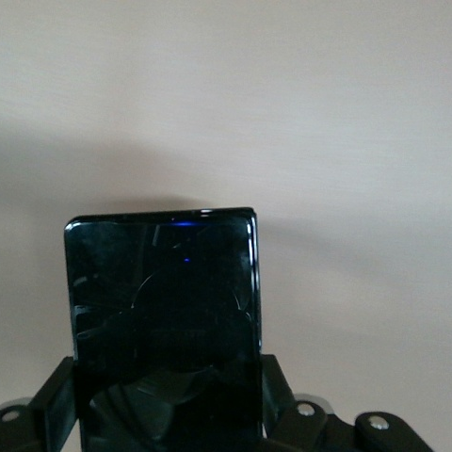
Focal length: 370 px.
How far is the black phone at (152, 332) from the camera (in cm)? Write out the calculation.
Physical size ≈ 6.9 cm
Endpoints: (74, 336), (259, 328)
Size in pixels = √((259 - 74)² + (336 - 328)²) = 185 px
Depth = focal length · physical size / size in pixels = 370 · 6.9 / 185 = 13.8 cm
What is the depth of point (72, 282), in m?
0.134
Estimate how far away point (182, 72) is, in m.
0.169
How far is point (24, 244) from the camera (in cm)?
18.0
